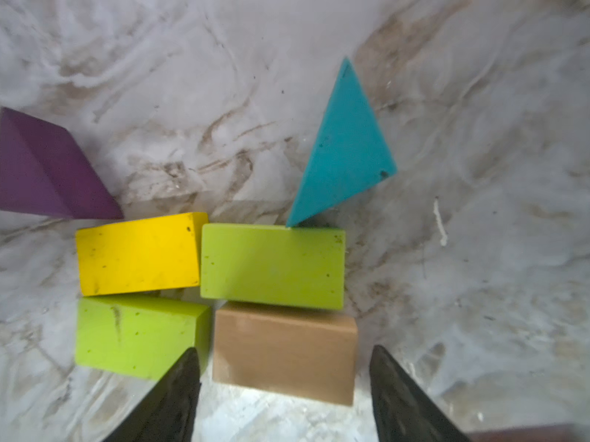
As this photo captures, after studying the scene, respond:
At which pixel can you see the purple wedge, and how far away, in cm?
(40, 168), 9.7 cm

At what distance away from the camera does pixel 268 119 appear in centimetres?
11.5

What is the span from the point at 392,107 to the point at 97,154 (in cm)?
14.7

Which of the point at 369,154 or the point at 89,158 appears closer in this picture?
the point at 369,154

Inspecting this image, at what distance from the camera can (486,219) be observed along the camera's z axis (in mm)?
105

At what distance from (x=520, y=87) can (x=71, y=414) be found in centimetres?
26.0

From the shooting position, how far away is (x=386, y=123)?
0.358ft

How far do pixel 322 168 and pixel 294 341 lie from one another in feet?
0.202

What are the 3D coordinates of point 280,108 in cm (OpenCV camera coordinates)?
(-0.7, -4.9, 11.4)

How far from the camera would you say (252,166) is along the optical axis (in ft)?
0.382

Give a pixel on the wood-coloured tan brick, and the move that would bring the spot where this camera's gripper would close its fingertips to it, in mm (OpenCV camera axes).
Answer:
(282, 332), offset (-2, -10, 1)

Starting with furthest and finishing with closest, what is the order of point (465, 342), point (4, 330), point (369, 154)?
point (4, 330), point (465, 342), point (369, 154)

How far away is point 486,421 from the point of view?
106 mm

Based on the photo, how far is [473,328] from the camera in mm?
106

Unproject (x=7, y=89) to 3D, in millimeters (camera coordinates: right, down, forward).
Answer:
(-162, -69, 132)

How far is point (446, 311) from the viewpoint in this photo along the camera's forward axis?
10.7cm

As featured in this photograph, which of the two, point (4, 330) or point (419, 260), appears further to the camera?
point (4, 330)

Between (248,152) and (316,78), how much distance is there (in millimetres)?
44

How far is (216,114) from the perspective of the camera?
0.387 feet
